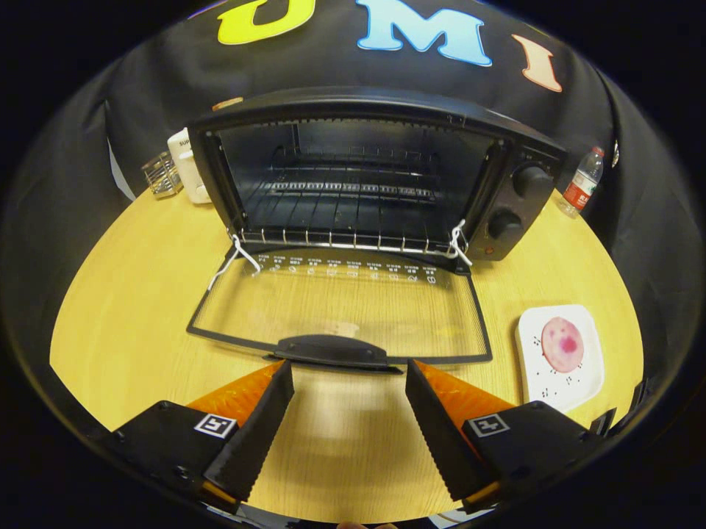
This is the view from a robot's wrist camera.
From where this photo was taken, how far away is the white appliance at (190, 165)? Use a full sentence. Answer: The distance between the lens and the white appliance at (190, 165) is 25.6 centimeters.
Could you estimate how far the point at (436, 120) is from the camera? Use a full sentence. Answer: The range from the camera to the point at (436, 120) is 12.7 centimeters.
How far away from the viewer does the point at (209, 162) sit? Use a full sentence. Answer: Looking through the camera, the point at (209, 162) is about 15.9 centimeters away.
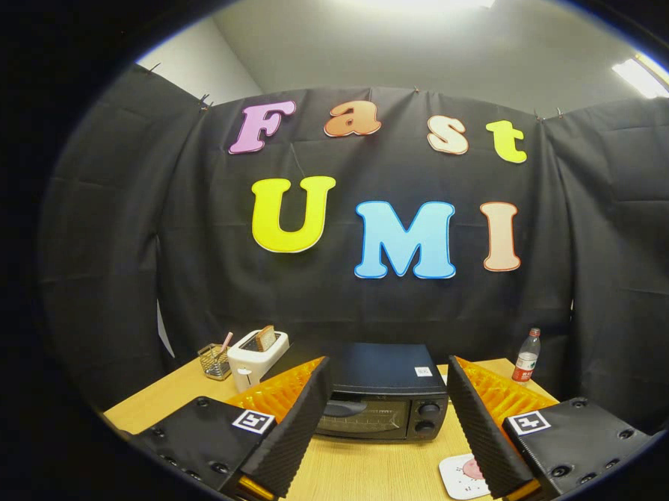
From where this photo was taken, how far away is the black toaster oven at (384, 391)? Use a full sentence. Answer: The distance between the lens and the black toaster oven at (384, 391) is 31.2 centimeters.
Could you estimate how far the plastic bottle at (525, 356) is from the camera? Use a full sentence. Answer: The range from the camera to the plastic bottle at (525, 356) is 42.8 centimeters.
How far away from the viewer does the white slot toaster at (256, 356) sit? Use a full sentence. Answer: Looking through the camera, the white slot toaster at (256, 356) is about 49.3 centimeters away.
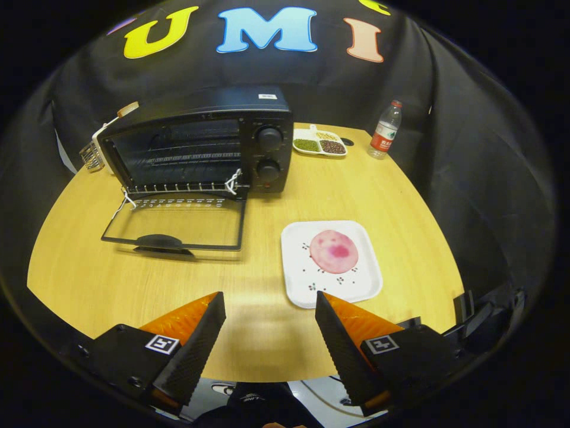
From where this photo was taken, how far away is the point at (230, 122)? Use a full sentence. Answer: The distance between the lens and the point at (230, 122) is 22.7 centimeters.
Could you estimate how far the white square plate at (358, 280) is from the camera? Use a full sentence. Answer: The range from the camera to the white square plate at (358, 280) is 26.6 centimeters.
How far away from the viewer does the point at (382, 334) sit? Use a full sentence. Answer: Looking through the camera, the point at (382, 334) is about 7.1 centimeters away.
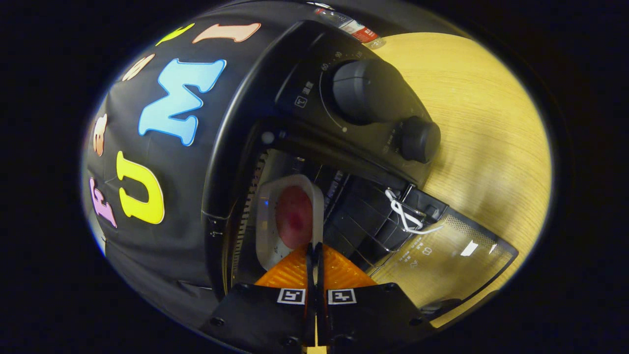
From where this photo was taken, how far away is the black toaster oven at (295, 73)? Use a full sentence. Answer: The distance between the lens and the black toaster oven at (295, 73) is 5.0 centimeters.
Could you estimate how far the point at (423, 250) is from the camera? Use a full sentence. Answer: The range from the camera to the point at (423, 250) is 13.0 centimeters.
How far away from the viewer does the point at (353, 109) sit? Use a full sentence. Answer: Looking through the camera, the point at (353, 109) is about 6.2 centimeters away.
